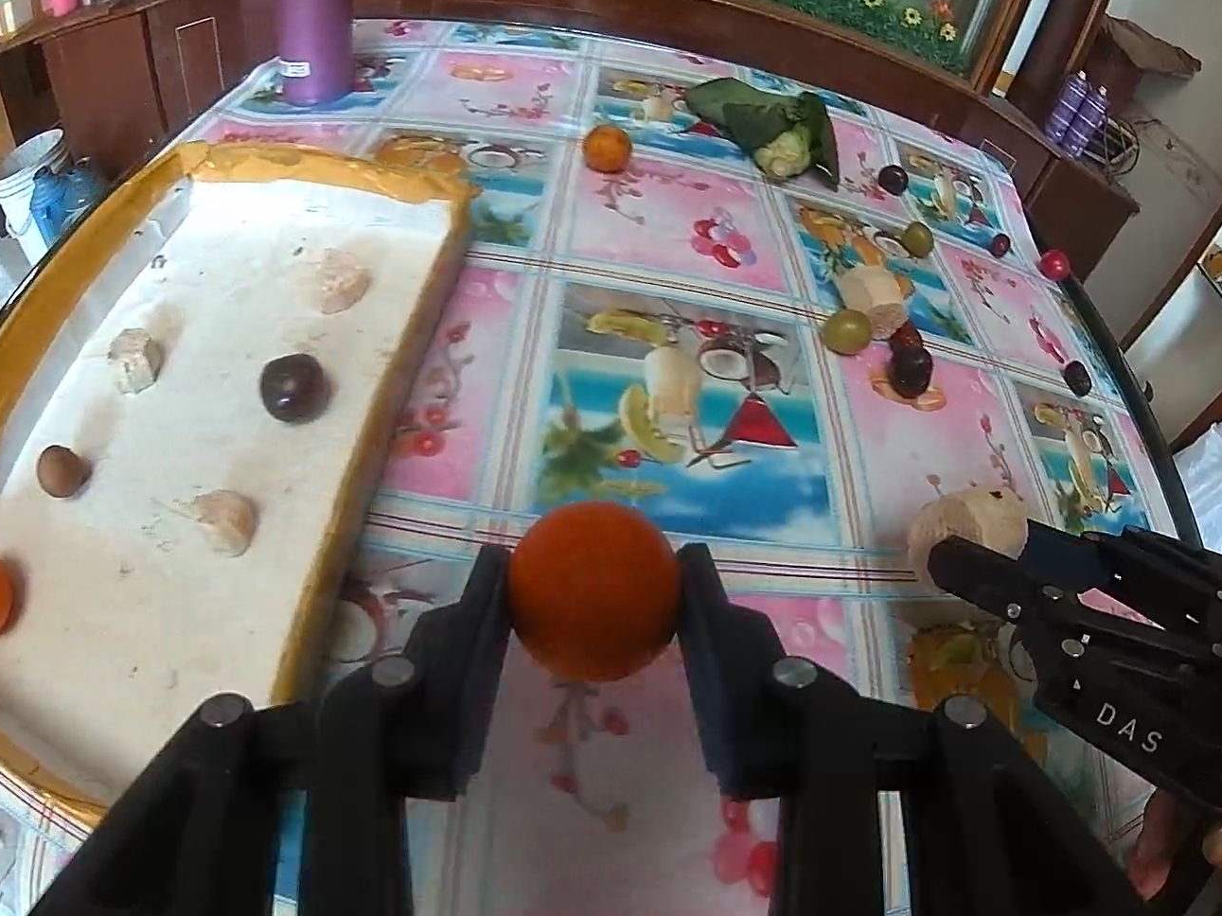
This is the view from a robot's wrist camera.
Determine the physical width of the held orange. (in mm) No need to be exact. Number only.
32
